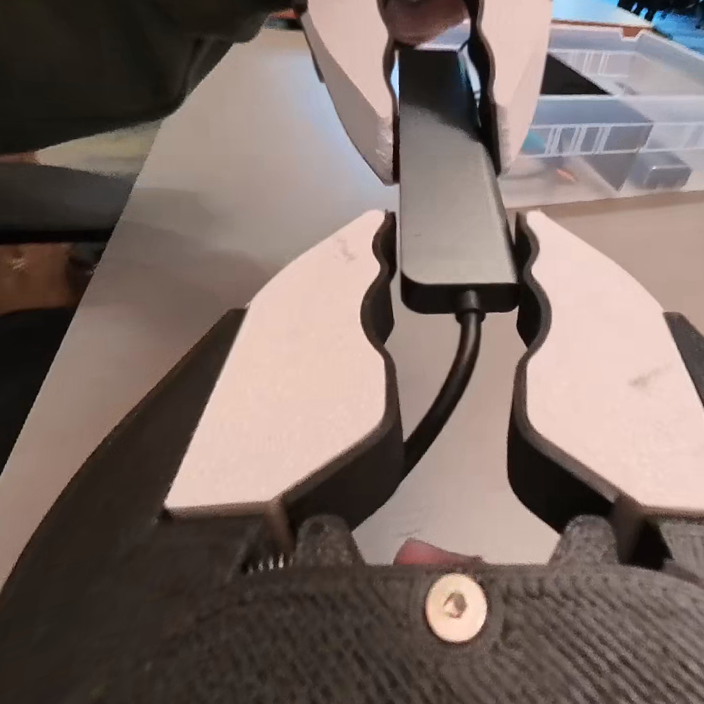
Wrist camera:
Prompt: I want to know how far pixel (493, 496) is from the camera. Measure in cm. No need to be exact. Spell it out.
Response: twenty-four centimetres

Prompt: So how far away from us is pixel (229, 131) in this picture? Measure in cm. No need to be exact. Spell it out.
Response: forty-eight centimetres

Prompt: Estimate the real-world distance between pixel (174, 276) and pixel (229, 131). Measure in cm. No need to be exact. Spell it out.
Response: twenty-one centimetres

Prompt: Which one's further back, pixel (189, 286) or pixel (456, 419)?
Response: pixel (189, 286)

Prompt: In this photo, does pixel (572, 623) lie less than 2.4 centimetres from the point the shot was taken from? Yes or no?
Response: no

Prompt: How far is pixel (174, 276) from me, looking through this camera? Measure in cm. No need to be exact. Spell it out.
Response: thirty-four centimetres

